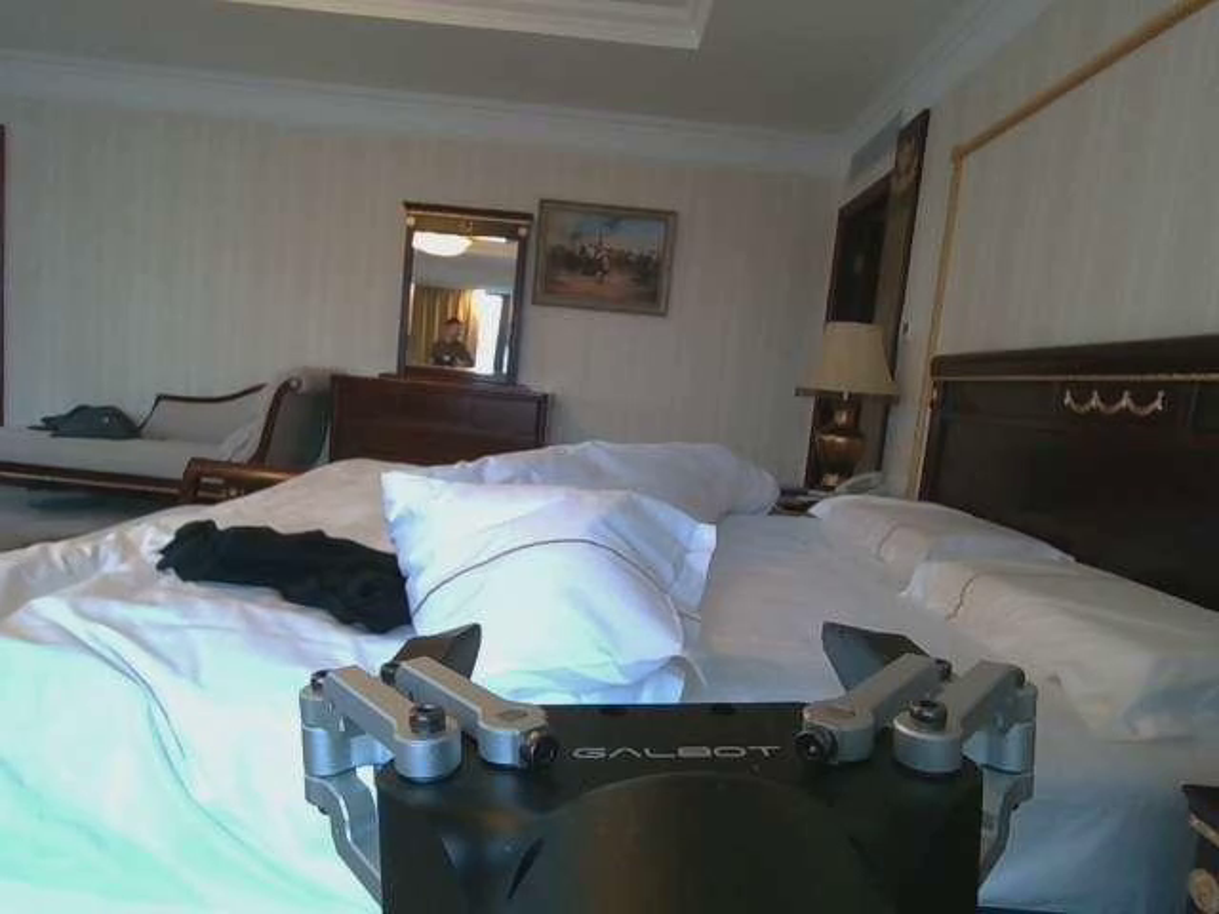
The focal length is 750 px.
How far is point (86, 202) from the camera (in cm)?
407.0
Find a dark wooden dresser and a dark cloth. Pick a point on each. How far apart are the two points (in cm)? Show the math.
Dark wooden dresser: pixel (404, 419), depth: about 381.2 cm
Dark cloth: pixel (82, 419), depth: about 393.5 cm
Gap in the image plane: about 173.8 cm
Depth gap = 393.5 - 381.2 = 12.3 cm
Distance = sqrt(gap in the image plane^2 + depth gap^2) = sqrt(173.8^2 + 12.3^2) = 174.2 cm
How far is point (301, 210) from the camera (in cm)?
409.4
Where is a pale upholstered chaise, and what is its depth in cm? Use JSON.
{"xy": [269, 423], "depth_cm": 356.9}
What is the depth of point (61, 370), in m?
4.167
